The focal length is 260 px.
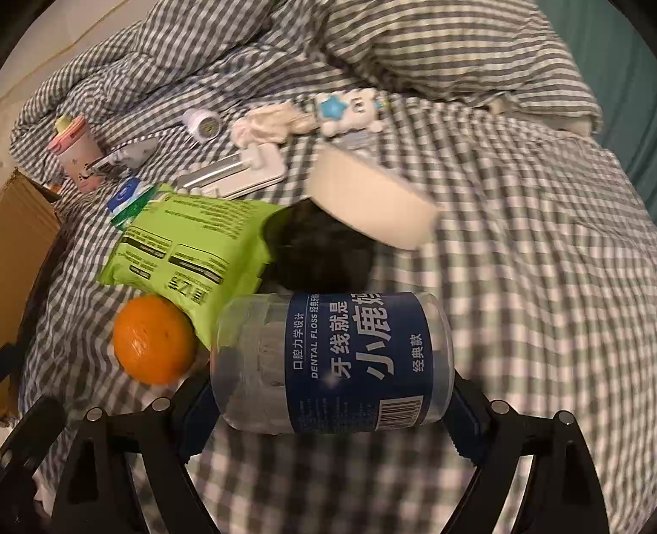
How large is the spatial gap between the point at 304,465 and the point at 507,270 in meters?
0.166

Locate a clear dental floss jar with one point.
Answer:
(331, 362)

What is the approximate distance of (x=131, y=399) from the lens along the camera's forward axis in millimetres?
126

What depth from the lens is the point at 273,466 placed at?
104 millimetres

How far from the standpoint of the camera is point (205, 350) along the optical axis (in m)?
0.147

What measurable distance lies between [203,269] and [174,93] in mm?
405

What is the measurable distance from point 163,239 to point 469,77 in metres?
0.374

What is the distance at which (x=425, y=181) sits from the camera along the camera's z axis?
0.202 metres

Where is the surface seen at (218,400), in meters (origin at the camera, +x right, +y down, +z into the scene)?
(-0.038, 0.045, 0.076)

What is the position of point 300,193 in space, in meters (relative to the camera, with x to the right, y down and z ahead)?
(-0.023, -0.062, 0.213)

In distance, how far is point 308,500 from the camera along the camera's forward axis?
92 millimetres

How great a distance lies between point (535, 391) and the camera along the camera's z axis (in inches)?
4.05

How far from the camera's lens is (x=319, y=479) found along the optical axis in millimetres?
99

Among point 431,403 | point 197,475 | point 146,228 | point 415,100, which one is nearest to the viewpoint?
point 431,403

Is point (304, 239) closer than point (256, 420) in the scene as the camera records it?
No

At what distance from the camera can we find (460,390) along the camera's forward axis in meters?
0.079

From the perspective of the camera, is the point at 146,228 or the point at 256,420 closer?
the point at 256,420

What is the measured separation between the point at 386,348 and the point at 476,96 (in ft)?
1.282
